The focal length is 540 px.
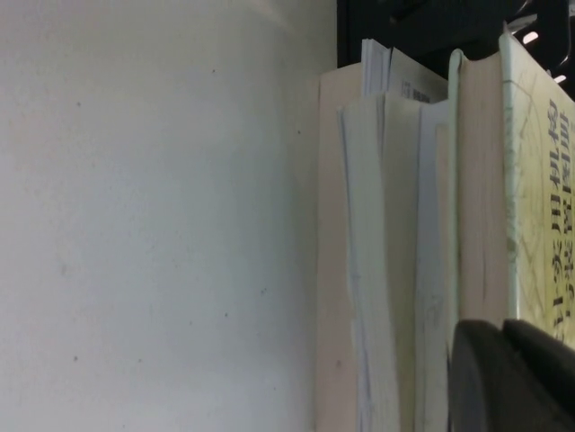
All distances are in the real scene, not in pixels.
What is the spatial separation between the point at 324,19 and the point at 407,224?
0.17 metres

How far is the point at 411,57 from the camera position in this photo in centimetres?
31.1

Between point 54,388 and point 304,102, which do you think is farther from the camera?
point 304,102

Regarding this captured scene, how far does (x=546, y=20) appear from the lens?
0.34 metres

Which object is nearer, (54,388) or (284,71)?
(54,388)

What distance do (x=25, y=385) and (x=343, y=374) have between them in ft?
0.52

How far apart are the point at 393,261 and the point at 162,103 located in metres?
0.12

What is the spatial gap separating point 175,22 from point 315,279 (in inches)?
6.08

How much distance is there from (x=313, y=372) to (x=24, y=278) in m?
0.17

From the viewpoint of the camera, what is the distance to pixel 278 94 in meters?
0.31

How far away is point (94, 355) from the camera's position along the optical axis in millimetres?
206

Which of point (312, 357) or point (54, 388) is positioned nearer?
point (54, 388)

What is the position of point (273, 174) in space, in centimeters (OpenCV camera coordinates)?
(-0.6, -2.7, 29.8)

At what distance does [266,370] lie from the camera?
0.898ft

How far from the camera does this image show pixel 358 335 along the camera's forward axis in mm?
243

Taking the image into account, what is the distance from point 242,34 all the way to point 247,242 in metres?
0.11

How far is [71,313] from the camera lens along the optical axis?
0.20m

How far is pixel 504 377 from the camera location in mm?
87

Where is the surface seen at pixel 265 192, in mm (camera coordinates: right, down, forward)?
(-10, -17, 291)

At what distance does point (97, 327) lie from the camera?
0.21 metres

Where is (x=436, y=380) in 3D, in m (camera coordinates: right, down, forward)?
(0.066, 0.068, 0.237)
